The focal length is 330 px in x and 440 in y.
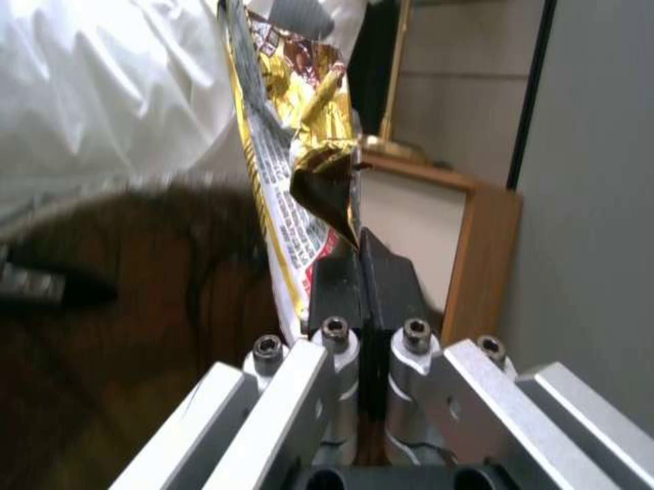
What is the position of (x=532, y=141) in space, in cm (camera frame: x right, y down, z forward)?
(41.9, -15.8, 67.4)

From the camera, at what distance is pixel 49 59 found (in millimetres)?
350

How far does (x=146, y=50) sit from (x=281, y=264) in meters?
0.385

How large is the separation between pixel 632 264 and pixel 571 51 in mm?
312

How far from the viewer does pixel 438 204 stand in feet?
1.576

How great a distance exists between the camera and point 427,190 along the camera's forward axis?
49.0 cm

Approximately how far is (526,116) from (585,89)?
9.9 centimetres

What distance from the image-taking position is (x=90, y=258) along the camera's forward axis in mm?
179

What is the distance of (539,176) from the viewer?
668 mm

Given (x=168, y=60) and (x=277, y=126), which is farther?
(x=168, y=60)

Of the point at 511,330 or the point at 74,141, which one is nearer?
the point at 74,141

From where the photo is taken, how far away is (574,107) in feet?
2.036

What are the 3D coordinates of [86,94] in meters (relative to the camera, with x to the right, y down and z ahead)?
(-0.275, -0.128, 0.374)

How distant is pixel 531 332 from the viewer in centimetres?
69.4

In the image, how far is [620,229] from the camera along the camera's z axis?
583 millimetres

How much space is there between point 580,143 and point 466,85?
0.823 ft

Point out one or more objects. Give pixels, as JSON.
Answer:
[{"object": "wrapper", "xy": [299, 156]}]

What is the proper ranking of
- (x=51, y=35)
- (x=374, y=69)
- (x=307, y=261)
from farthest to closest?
(x=374, y=69)
(x=51, y=35)
(x=307, y=261)
